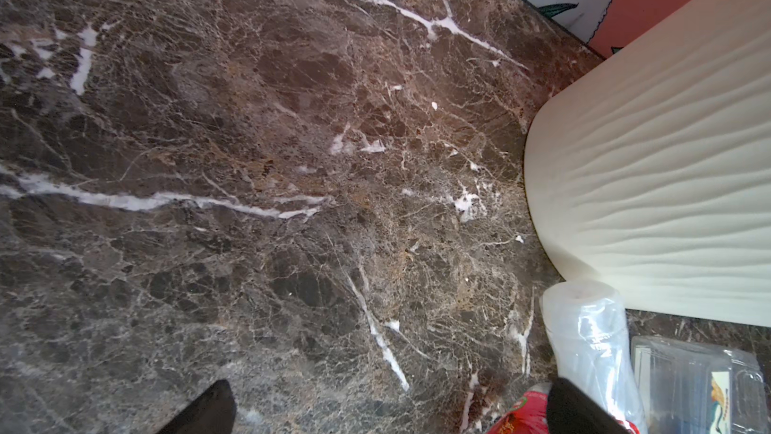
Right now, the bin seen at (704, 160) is 0.213 metres from the gripper tips.
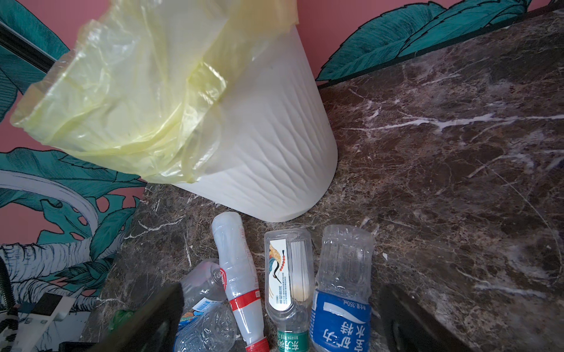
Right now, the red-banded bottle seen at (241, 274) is 0.223 metres from the gripper tips.
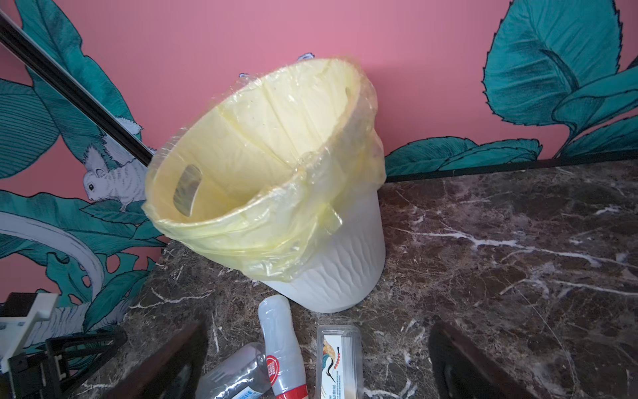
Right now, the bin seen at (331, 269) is 0.184 metres from the gripper tips.
